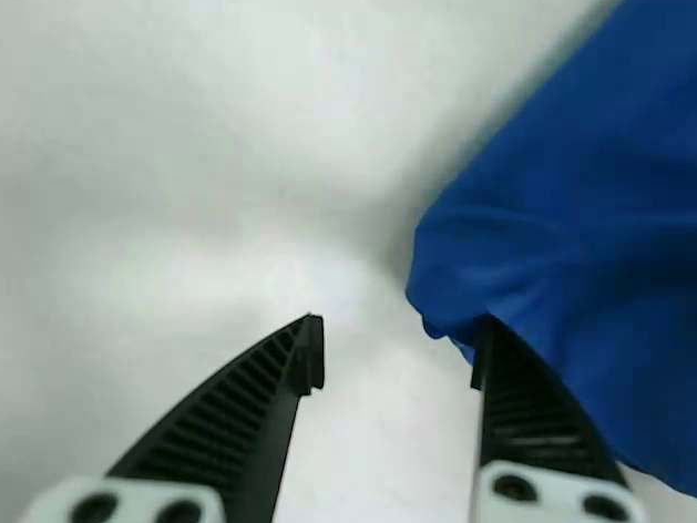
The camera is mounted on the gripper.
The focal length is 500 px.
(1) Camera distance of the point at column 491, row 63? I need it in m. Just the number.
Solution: 0.125
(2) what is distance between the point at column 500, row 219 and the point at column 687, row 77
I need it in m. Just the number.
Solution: 0.054
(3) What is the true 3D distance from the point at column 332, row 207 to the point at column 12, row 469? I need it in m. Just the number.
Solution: 0.164
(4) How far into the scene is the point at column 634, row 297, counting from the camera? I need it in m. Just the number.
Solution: 0.142
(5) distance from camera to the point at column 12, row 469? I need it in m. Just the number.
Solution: 0.191
